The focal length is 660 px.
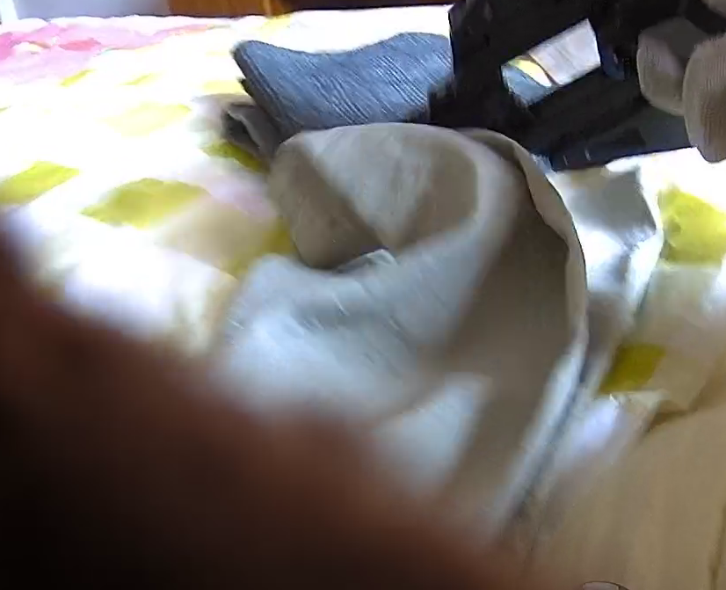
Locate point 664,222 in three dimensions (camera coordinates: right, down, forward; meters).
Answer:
(0.146, -0.038, 0.294)

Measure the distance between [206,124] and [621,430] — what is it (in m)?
0.38

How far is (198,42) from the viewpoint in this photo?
0.75m

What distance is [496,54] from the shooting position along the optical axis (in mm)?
246

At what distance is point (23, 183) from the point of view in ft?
1.34

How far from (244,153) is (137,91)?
209 mm

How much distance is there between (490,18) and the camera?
22.9cm

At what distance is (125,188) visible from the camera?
38.4 centimetres

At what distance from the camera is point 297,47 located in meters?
0.70

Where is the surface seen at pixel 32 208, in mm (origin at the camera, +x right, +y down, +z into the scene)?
(-205, -60, 375)

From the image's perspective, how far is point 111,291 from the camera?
29.6cm

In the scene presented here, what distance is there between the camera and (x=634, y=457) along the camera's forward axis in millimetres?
176

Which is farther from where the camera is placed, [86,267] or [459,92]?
[86,267]

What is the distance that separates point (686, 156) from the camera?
343 mm

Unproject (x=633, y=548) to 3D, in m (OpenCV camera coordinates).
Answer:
(0.072, 0.062, 0.151)

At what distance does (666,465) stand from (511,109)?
15.9cm

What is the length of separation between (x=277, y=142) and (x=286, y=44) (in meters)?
0.37

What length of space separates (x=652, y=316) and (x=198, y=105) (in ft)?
1.29

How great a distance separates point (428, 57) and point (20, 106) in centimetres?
40.4
